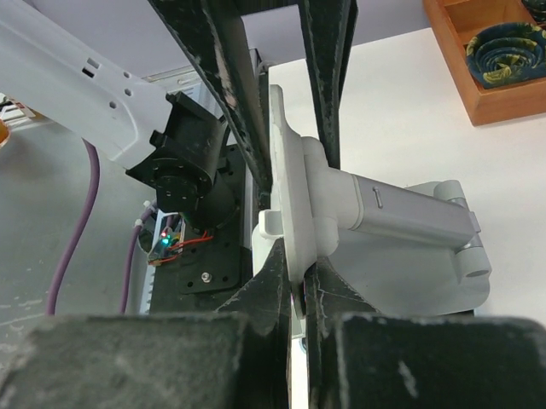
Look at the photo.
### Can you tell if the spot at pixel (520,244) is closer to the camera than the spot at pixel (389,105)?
yep

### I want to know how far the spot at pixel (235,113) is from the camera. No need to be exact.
about 0.13 m

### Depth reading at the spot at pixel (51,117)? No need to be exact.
about 0.29 m

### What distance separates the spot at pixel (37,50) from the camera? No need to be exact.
about 0.26 m

